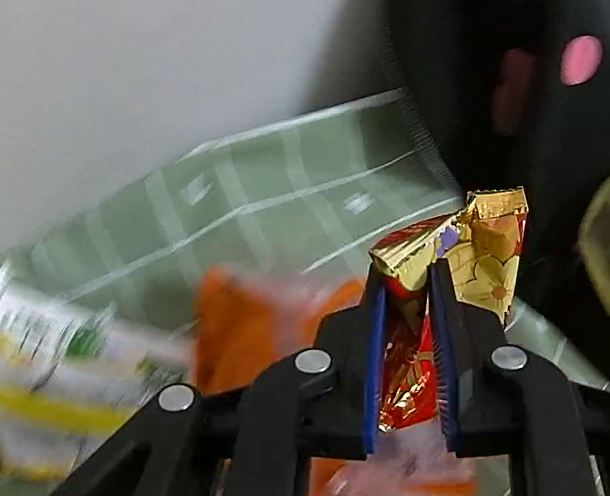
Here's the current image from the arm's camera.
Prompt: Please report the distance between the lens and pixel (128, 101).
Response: Around 227 mm

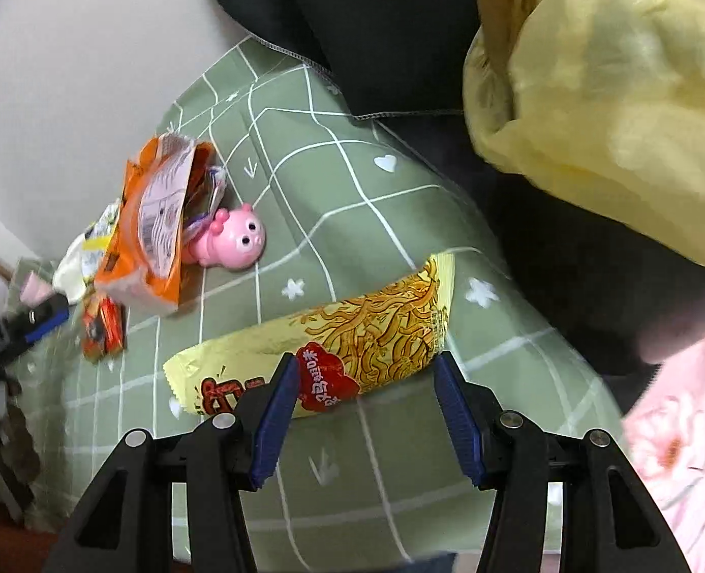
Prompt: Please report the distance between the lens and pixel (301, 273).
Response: Around 184 mm

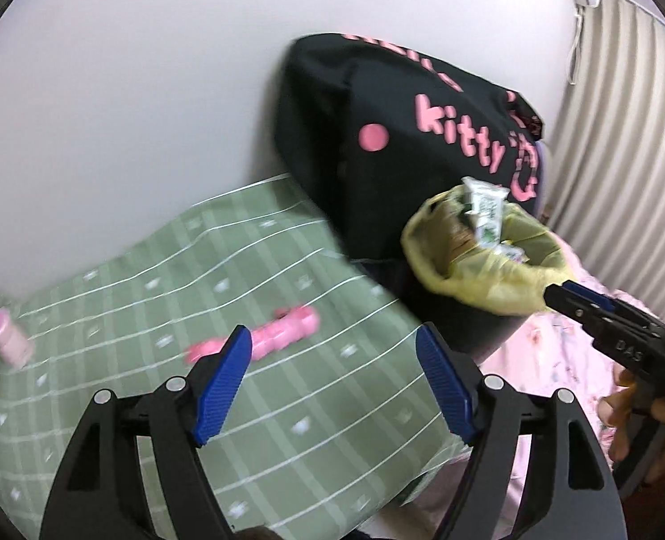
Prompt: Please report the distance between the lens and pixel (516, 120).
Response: Around 668 mm

